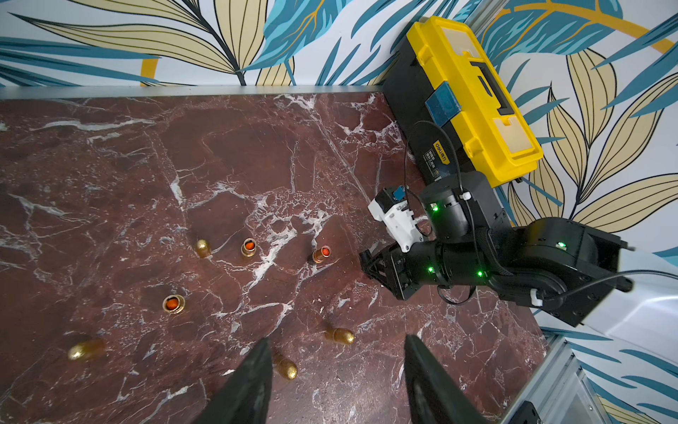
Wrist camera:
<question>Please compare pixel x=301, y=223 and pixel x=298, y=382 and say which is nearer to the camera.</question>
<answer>pixel x=298, y=382</answer>
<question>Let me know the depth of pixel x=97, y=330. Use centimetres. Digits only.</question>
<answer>27.1</answer>
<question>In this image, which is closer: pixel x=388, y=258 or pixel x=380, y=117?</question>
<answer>pixel x=388, y=258</answer>
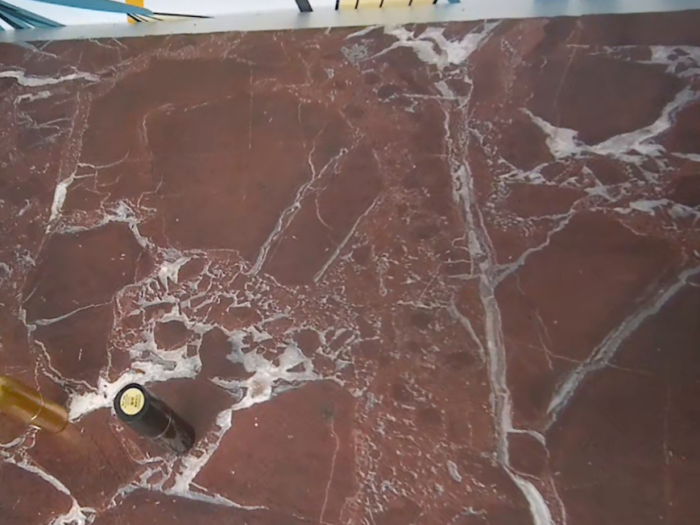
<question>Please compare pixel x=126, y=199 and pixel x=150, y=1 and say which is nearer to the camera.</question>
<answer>pixel x=126, y=199</answer>
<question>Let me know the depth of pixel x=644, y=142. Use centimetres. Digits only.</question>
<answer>39.1</answer>
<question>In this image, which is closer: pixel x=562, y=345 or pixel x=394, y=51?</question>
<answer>pixel x=562, y=345</answer>
